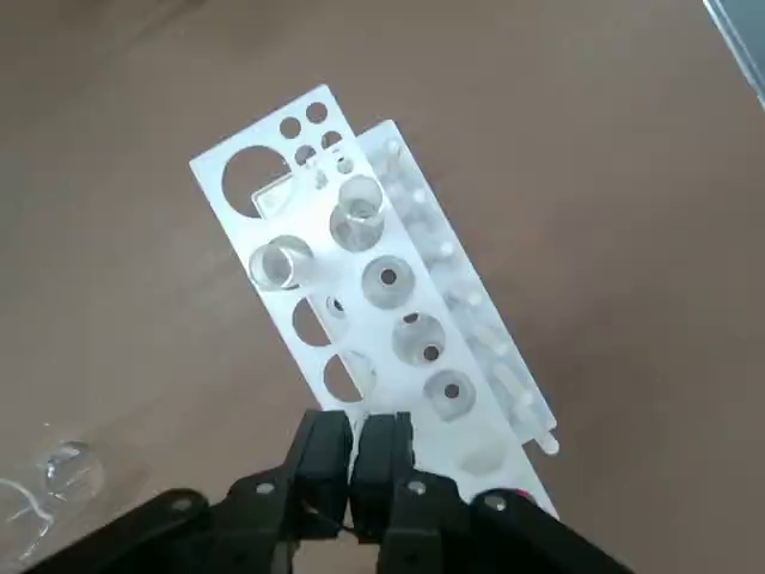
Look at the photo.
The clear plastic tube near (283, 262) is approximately 0.027 metres in width.
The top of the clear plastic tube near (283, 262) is 0.099 metres above the table.
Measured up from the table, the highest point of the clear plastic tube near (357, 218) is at 0.096 metres.
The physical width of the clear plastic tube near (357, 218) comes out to 0.021 metres.
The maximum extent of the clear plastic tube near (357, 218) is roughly 0.032 metres.
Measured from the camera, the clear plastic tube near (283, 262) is 0.197 metres away.
